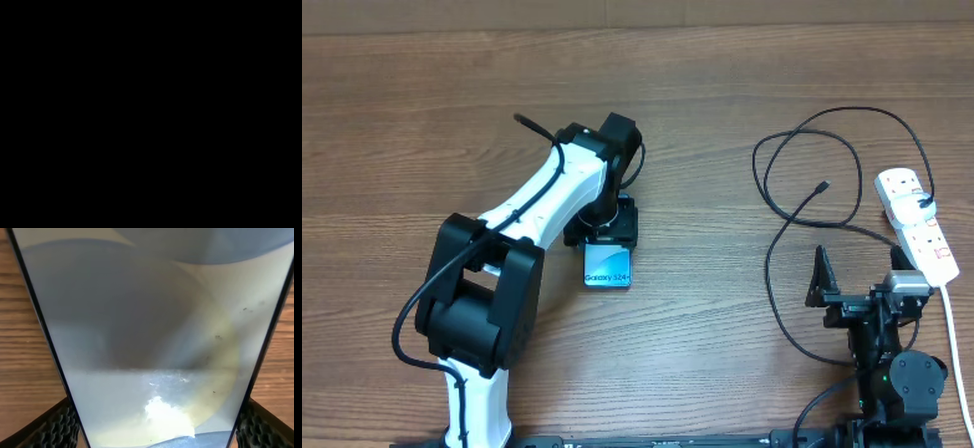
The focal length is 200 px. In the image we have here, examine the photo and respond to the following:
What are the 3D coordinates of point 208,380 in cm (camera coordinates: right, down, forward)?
(2.5, 1.7, 8.1)

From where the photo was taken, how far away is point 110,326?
70mm

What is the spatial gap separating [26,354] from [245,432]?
0.374ft

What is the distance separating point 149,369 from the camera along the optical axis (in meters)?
0.079

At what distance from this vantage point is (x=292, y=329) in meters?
0.103

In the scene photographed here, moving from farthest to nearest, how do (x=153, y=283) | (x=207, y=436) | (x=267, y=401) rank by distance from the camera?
(x=267, y=401) → (x=207, y=436) → (x=153, y=283)

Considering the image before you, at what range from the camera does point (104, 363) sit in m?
0.078

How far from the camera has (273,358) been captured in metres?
0.113

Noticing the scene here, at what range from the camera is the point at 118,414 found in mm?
93

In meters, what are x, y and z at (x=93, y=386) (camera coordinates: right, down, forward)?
(-0.023, 0.021, 0.084)

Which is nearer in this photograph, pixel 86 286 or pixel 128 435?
pixel 86 286

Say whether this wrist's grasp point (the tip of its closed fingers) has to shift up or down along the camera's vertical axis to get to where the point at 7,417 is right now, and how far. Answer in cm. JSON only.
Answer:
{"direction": "down", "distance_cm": 2.3}

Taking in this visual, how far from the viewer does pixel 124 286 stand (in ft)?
0.206

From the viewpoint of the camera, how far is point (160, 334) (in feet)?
0.234

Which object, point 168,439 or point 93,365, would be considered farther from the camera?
point 168,439

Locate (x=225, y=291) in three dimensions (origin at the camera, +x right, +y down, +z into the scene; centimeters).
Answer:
(2.5, -1.5, 6.3)

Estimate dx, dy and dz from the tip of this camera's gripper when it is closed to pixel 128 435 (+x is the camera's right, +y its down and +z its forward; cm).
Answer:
(-1.0, 1.5, 0.5)

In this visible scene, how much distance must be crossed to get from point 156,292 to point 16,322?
3.12 inches

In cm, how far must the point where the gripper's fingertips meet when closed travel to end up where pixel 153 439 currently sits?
1.8

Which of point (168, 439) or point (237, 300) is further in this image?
point (168, 439)

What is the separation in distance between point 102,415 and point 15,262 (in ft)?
0.254

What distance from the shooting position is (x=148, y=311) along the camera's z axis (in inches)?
2.65

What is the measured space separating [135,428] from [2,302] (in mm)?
88

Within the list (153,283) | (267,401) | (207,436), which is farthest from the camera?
(267,401)

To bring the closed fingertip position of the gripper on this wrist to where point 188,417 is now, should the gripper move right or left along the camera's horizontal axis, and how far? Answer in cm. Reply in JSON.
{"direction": "right", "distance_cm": 1.9}
